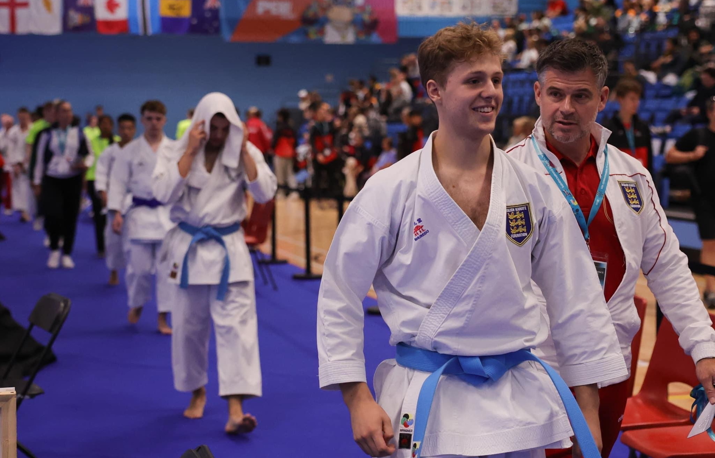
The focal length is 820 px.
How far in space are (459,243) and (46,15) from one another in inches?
557

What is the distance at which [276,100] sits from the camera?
75.7 ft

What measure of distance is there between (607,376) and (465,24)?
0.92 meters

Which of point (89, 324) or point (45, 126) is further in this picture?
point (45, 126)

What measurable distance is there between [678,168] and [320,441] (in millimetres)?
5201

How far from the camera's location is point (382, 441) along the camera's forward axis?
6.01 feet

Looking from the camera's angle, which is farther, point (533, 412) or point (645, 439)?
point (645, 439)

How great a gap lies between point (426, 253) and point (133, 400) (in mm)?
3413

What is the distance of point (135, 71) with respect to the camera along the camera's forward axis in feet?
72.4

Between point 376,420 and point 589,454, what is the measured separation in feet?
1.66

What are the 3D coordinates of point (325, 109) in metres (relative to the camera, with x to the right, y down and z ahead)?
(-0.64, -2.41, 16.55)

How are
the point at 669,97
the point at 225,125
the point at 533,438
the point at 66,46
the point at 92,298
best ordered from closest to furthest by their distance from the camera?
the point at 533,438 < the point at 225,125 < the point at 92,298 < the point at 669,97 < the point at 66,46

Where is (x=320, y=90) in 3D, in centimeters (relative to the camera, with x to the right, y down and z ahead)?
(-103, -387, 2292)

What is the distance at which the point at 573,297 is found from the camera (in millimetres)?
2025

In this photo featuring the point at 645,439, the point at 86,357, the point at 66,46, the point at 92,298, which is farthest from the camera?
the point at 66,46

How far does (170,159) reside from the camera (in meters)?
4.50

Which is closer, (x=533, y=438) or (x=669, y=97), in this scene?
(x=533, y=438)

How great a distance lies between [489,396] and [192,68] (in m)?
21.6

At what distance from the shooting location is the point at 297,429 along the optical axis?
4.32 m

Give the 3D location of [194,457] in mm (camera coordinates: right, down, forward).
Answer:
(-358, 502, 1808)

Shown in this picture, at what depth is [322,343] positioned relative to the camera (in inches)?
76.7

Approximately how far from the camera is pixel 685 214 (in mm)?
9008

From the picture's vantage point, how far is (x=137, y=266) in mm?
6629
